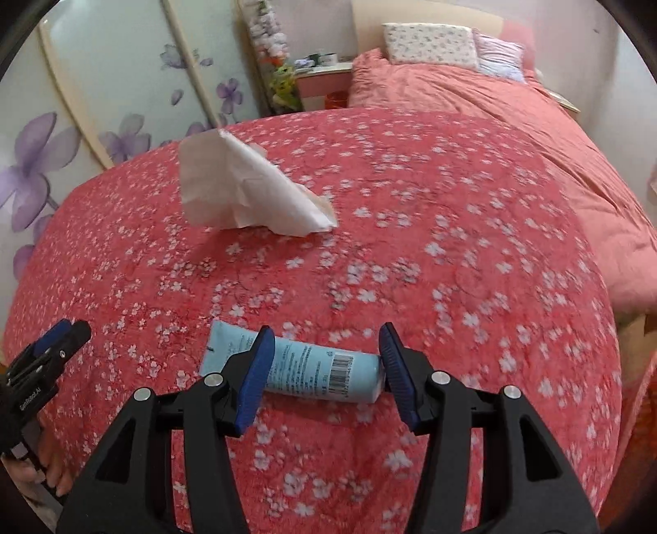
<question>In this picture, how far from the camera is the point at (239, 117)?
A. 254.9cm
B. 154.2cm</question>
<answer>B</answer>
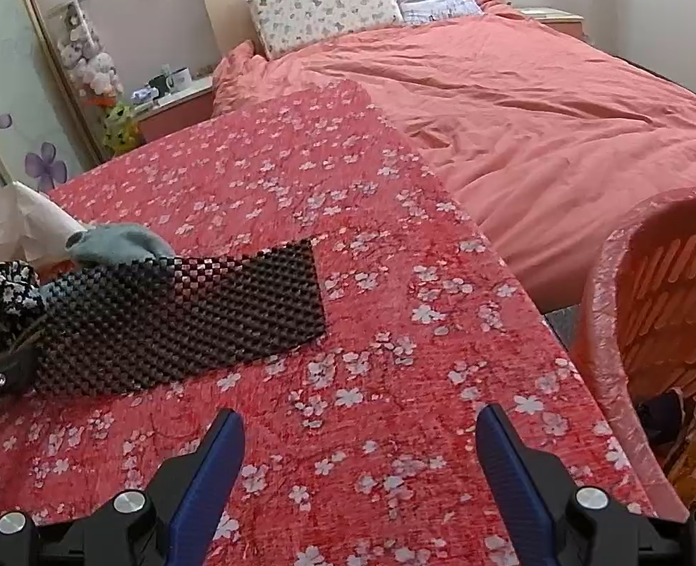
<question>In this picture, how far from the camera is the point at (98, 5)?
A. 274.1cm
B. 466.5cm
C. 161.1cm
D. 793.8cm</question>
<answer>C</answer>
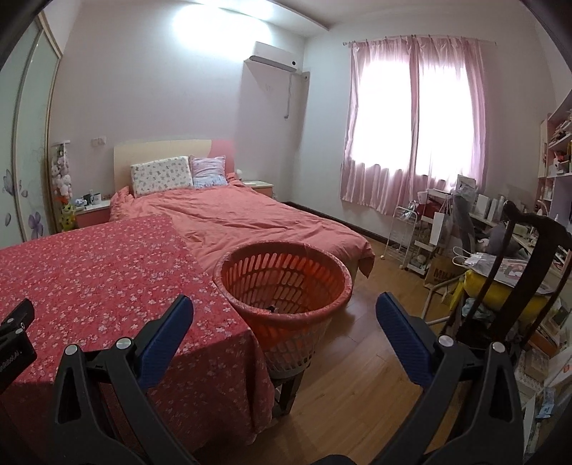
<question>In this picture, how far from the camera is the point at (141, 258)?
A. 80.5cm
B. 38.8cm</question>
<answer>B</answer>
